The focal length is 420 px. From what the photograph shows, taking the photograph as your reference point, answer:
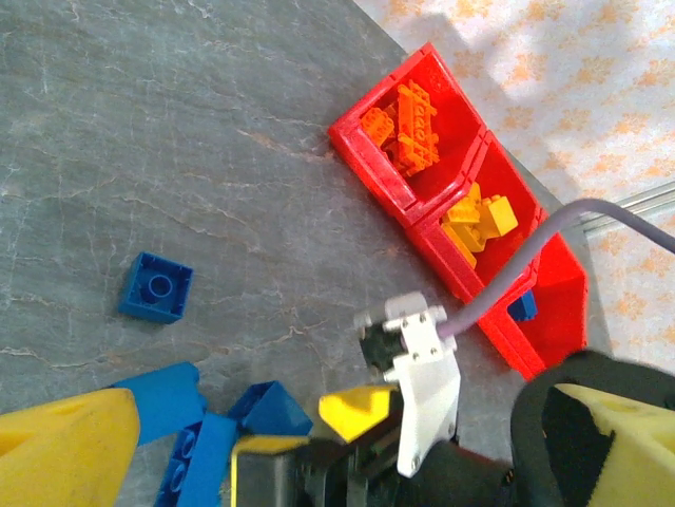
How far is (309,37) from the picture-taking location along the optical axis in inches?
17.74

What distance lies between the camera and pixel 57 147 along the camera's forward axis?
24.5 cm

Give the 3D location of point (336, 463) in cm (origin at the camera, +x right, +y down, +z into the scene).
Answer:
(0.2, 9.1, 18.0)

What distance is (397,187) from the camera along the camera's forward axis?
0.39 metres

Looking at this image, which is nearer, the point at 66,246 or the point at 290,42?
the point at 66,246

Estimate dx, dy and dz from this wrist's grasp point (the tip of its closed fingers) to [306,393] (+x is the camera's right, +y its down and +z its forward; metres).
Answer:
(-0.020, 0.065, 0.206)

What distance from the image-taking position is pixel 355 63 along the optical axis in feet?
1.62

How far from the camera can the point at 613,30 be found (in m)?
0.57

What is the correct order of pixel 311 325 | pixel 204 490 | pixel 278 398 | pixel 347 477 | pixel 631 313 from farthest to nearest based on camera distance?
pixel 631 313, pixel 311 325, pixel 278 398, pixel 204 490, pixel 347 477

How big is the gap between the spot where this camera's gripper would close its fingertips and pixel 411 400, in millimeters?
104

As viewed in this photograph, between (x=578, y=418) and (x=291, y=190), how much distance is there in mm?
303

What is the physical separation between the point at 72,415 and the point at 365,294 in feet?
1.00

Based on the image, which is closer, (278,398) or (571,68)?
(278,398)

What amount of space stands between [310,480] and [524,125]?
28.27 inches

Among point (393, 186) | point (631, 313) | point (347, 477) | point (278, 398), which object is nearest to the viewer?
point (347, 477)

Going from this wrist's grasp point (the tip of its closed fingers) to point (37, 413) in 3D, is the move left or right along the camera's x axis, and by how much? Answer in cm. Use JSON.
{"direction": "left", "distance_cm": 5.9}

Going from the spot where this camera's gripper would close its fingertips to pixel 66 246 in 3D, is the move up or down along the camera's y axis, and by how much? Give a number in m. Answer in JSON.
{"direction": "up", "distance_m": 0.039}

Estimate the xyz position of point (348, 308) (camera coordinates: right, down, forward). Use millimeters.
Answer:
(14, 46, 355)

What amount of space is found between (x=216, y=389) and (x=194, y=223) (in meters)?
0.11

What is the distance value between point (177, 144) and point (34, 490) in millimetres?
267

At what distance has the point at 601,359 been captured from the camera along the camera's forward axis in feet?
0.43

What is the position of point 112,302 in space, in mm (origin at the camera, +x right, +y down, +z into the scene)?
(-126, 27, 236)

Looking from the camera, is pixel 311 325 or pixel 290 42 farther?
pixel 290 42

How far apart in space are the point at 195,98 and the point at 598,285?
0.85m

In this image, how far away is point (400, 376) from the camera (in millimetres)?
189

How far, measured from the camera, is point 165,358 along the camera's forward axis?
0.803 ft

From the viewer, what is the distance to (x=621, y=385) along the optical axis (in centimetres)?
12.3
